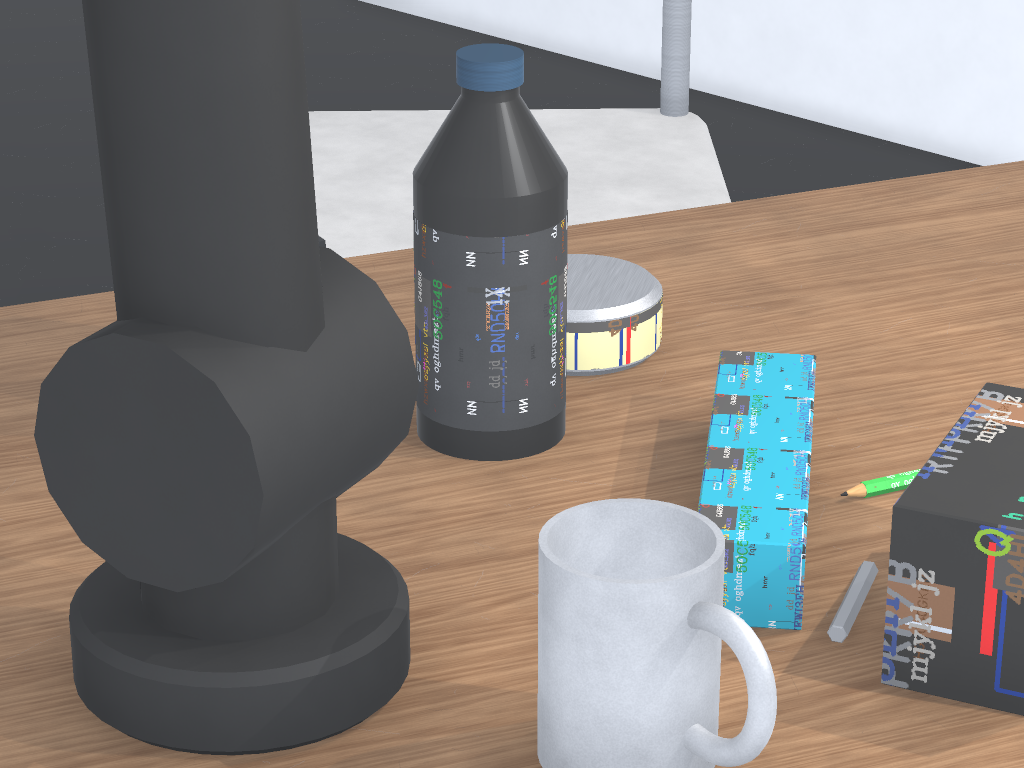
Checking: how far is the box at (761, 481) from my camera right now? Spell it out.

One hundred seven centimetres.

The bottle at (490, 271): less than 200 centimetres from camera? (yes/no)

Yes.

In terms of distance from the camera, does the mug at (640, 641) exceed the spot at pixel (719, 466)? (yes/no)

No.

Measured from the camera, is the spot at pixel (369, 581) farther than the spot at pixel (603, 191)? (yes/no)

No.

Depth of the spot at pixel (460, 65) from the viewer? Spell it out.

One hundred thirteen centimetres.

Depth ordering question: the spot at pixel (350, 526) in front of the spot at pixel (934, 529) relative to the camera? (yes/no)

No.

